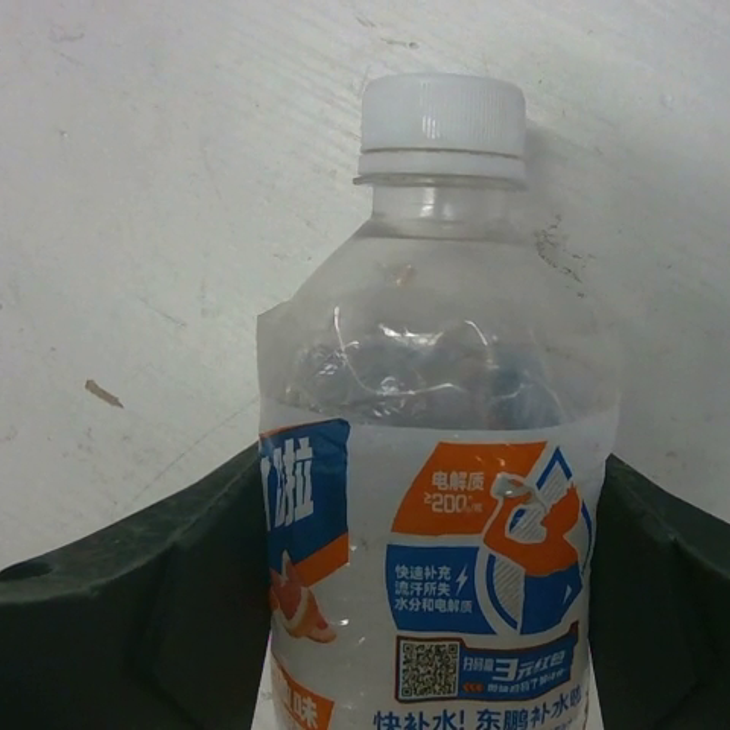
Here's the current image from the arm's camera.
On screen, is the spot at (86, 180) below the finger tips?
No.
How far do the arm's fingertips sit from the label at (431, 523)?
5.0 centimeters.
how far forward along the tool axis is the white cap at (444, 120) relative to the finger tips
1.6 centimeters.
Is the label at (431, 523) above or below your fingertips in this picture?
Below.
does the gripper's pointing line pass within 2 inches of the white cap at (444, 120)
No.
